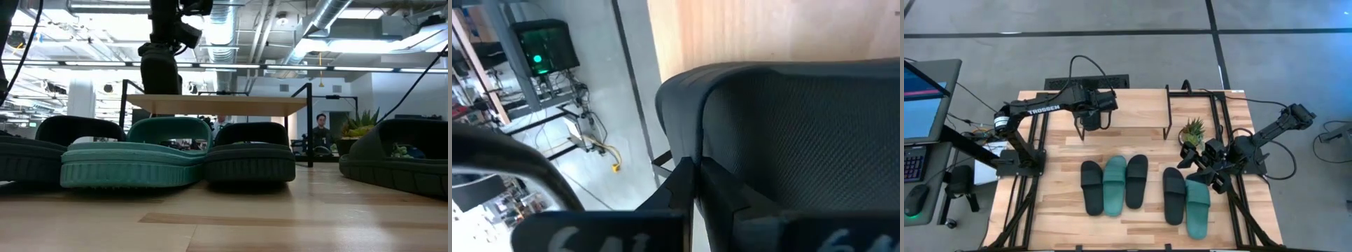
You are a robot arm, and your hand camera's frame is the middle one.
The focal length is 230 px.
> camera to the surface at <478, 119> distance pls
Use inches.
88.5 inches
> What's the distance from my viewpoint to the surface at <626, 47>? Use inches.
66.8 inches
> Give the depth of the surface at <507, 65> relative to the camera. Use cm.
228.9 centimeters
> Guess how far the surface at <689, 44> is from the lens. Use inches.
7.0 inches
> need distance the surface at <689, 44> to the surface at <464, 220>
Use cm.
499.8 centimeters
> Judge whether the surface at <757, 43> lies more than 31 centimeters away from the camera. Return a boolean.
false
